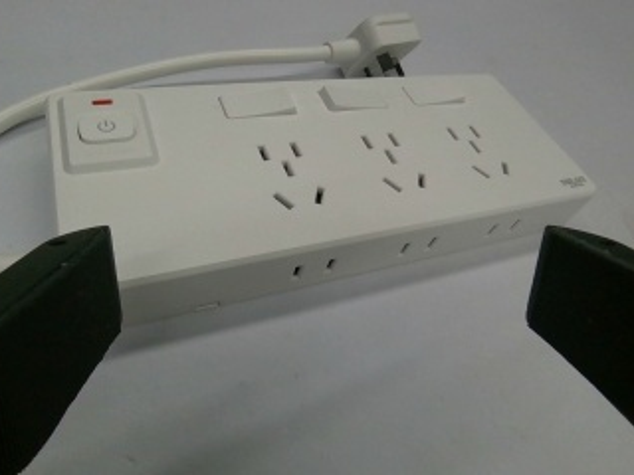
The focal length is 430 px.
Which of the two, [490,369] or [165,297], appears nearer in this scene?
[165,297]

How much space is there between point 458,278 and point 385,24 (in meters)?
0.131

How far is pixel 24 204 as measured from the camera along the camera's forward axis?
0.493 feet

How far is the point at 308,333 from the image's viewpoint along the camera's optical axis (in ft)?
0.481

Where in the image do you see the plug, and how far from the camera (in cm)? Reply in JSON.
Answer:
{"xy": [375, 44], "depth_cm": 21.4}

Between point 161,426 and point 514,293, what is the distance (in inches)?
5.48

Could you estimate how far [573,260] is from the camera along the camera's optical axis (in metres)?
0.084

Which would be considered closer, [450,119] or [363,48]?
[450,119]

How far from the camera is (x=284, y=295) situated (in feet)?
0.494

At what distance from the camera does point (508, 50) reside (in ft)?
1.001

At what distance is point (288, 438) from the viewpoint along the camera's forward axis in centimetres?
12.8

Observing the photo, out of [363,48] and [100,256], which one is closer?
[100,256]

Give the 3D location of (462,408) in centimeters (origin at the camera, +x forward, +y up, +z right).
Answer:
(14.6, -5.8, 4.9)

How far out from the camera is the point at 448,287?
169mm

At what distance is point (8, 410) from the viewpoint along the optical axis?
5.9 centimetres

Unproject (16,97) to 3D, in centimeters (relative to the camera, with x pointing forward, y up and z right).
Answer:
(17.7, 6.0, -12.9)

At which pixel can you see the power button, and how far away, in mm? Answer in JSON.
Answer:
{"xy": [107, 133], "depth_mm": 142}

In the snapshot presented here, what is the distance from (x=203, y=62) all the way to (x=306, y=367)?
0.137 meters

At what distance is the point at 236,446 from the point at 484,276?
11.5 centimetres
